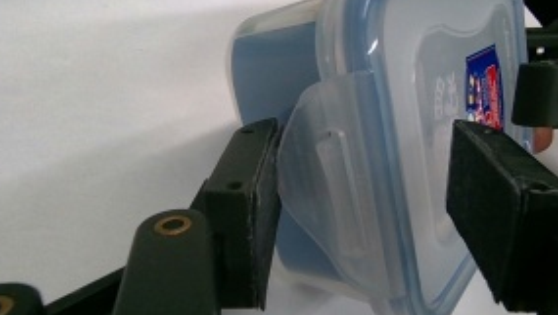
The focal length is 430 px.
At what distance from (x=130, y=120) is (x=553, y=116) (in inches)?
5.52

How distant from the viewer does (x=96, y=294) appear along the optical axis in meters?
0.070

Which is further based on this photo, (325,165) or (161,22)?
(161,22)

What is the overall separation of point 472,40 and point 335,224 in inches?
2.86

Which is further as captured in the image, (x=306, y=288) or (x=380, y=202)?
(x=306, y=288)

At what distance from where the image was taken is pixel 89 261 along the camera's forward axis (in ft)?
0.366

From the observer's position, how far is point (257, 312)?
0.127 meters

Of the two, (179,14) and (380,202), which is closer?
(380,202)

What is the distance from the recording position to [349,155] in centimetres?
9.4

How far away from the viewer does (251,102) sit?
128mm

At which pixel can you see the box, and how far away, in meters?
(398, 61), 0.092 meters

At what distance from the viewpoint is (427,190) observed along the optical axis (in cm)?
10.6

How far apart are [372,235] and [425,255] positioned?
0.063 ft

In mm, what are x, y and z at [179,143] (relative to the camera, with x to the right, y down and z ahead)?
(-32, -4, 140)

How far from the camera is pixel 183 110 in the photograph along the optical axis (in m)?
0.146

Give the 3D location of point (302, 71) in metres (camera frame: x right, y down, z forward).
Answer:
(0.006, -0.021, 0.104)

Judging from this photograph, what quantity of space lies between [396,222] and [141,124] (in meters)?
0.084

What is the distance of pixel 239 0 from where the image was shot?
0.618ft
